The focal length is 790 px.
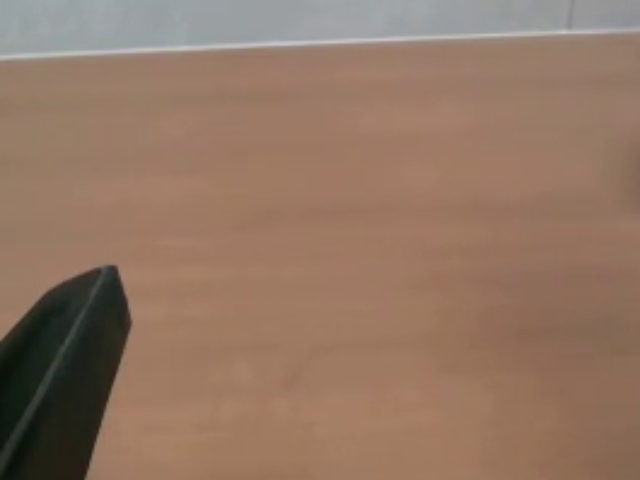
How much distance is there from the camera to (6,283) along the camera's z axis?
51.2cm

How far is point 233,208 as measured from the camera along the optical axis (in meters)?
0.575

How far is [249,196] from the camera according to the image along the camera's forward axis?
587 mm

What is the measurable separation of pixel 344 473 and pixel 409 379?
7.2 centimetres

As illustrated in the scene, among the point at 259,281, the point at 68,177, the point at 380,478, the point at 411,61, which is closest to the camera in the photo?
the point at 380,478

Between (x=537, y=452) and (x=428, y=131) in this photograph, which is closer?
(x=537, y=452)

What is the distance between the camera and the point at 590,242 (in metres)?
0.521

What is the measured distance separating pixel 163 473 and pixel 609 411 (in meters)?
0.230

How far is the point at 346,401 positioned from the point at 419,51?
49.6 cm

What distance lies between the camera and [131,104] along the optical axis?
28.80 inches

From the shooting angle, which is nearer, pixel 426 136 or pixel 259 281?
pixel 259 281

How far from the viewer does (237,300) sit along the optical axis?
486mm

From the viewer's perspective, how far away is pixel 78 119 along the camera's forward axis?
2.335 feet

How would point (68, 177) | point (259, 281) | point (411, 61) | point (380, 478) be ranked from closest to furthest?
point (380, 478) < point (259, 281) < point (68, 177) < point (411, 61)

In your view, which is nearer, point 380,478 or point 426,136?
point 380,478

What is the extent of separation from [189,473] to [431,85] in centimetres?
48.1

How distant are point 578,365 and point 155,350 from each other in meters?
0.238

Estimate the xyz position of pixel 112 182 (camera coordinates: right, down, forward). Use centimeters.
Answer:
(-15.8, -4.3, 61.6)

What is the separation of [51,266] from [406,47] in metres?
0.456

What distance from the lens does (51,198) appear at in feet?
1.964

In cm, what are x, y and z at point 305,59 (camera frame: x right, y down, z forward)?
(-1.3, -17.8, 80.4)

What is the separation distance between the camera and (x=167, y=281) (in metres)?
0.506

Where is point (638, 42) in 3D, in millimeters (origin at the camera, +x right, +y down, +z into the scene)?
(332, -205, 819)
